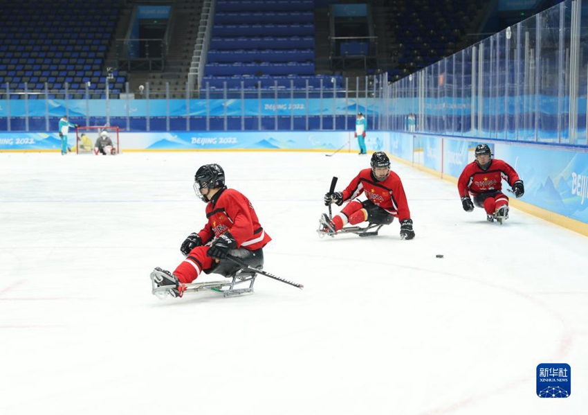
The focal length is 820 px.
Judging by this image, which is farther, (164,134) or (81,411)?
(164,134)

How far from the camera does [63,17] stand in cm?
4081

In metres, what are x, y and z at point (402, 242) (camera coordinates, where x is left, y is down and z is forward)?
(-1.04, 0.34, 7.84)

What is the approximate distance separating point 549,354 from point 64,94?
28.9m

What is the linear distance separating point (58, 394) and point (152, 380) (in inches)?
15.5

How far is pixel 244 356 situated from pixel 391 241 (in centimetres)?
426

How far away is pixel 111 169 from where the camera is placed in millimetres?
20531

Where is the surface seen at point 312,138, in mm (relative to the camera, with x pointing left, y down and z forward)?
(-696, -2599, 31062)

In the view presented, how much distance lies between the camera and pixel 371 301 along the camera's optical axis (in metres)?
5.16

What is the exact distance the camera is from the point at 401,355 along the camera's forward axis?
3855 mm

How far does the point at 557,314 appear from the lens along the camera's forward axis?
471 cm

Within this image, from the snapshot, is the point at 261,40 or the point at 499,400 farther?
the point at 261,40

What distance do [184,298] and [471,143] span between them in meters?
9.36

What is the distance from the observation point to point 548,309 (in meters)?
4.86

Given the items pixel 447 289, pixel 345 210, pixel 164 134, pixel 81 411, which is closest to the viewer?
pixel 81 411

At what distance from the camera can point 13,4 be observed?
4159 centimetres

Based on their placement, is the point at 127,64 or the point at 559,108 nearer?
the point at 559,108

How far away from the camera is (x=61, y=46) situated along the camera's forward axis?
3850cm

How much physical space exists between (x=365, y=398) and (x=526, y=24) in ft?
28.2

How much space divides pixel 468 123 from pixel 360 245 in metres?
7.47

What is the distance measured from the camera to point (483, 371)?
360 cm

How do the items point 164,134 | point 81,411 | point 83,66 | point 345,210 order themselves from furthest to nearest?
point 83,66 → point 164,134 → point 345,210 → point 81,411

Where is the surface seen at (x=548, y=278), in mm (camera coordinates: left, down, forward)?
(-1834, 514, 5906)
